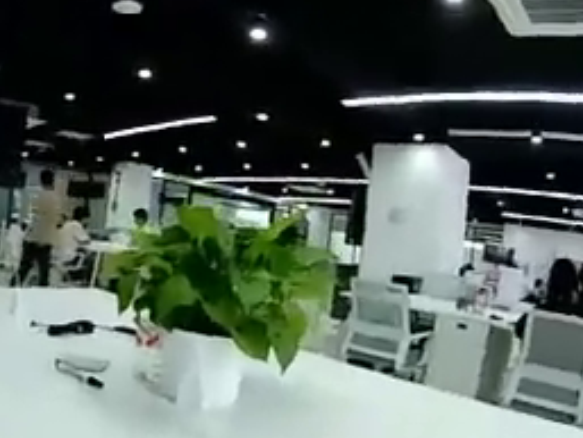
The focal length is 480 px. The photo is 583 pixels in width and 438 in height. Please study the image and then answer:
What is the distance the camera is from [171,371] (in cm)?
74.0

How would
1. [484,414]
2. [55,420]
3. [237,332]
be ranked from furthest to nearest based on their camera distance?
[484,414] > [237,332] > [55,420]

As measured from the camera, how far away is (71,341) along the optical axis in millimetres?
1004

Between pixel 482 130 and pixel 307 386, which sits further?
pixel 482 130

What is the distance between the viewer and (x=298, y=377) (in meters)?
1.04

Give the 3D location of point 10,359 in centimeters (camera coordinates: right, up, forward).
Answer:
(-52.8, -26.5, 76.4)

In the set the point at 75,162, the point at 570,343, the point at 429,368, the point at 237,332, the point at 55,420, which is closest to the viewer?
the point at 55,420

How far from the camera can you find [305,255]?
0.79 m

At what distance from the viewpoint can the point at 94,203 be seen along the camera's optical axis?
5.21m

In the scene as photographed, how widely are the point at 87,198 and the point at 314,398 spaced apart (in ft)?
16.27

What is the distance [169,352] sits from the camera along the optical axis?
2.421 ft

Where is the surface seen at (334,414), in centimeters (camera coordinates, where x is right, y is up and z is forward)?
(9.0, -34.8, 81.9)

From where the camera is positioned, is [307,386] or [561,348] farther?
[561,348]

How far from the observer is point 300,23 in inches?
142.04

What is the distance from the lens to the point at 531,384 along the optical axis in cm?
239.2

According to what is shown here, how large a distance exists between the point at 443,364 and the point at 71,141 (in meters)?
4.58

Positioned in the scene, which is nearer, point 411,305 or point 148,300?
point 148,300

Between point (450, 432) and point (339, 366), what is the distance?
0.46 m

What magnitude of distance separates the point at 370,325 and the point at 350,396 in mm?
2602

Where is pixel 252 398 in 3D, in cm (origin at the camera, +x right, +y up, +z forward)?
(-6.3, -33.1, 84.2)

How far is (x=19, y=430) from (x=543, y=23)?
3.06 metres

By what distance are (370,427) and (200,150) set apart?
16.300ft

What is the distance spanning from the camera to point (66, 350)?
36.04 inches
